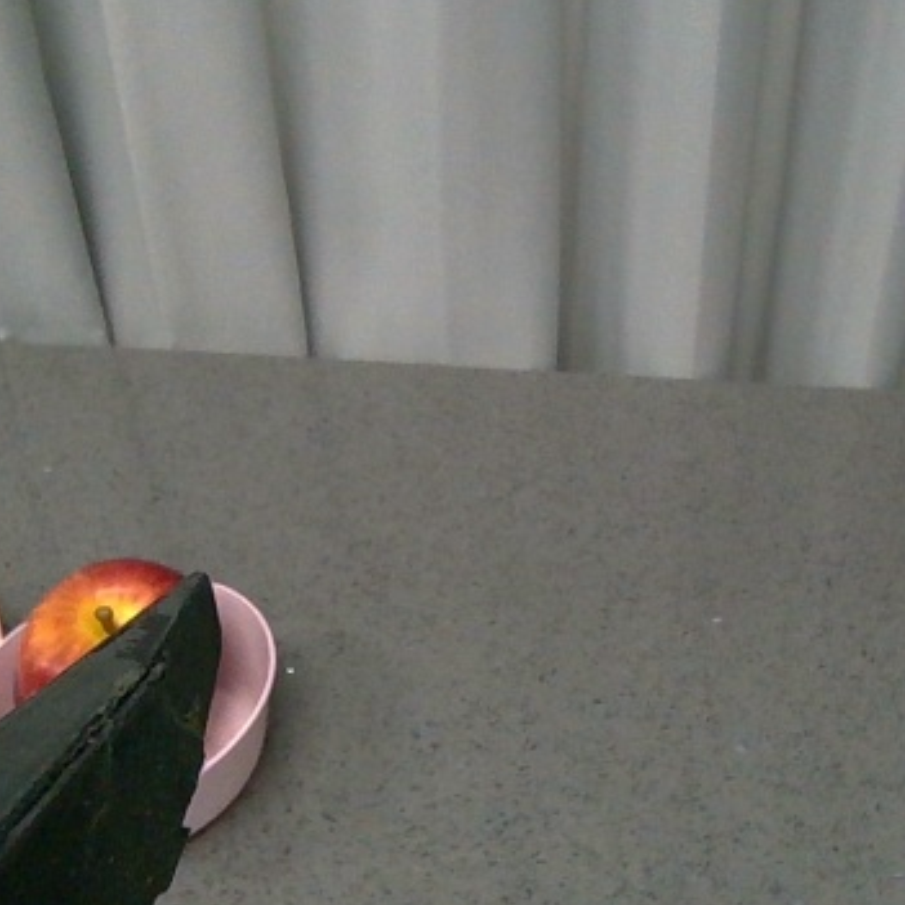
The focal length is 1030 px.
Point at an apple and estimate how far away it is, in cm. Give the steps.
Pixel: (104, 596)
Opposite edges: (19, 659), (151, 560)
Size in pixels = √((151 - 19)² + (659 - 560)²) = 165 px
Physical size ≈ 5.9 cm
Depth = focal length × physical size / size in pixels = 1030 × 5.9 / 165 = 36.8 cm
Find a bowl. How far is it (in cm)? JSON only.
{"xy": [235, 730], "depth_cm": 41.5}
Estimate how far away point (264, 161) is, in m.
0.649
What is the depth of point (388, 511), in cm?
57.4
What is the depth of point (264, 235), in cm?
67.5
